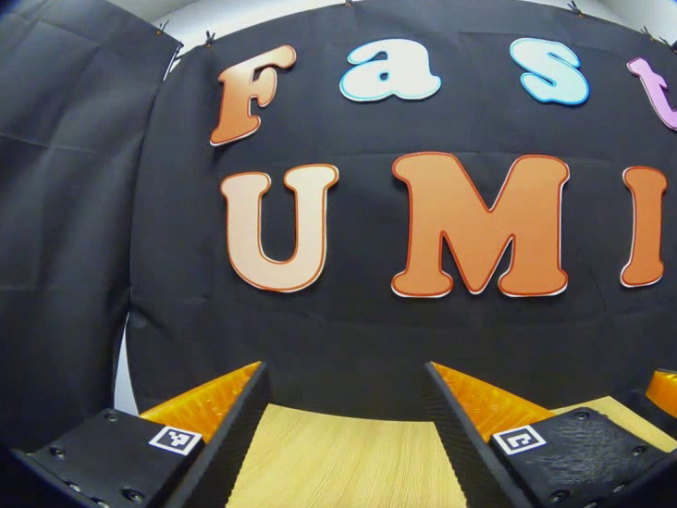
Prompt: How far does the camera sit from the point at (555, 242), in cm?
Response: 32.7 centimetres

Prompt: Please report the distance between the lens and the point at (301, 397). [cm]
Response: 47.1 centimetres

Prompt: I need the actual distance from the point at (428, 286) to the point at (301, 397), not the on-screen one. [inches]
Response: 12.5 inches

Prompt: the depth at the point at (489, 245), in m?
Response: 0.358 metres

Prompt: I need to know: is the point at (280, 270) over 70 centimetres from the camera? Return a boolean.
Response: false

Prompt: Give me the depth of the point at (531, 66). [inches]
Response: 12.1 inches

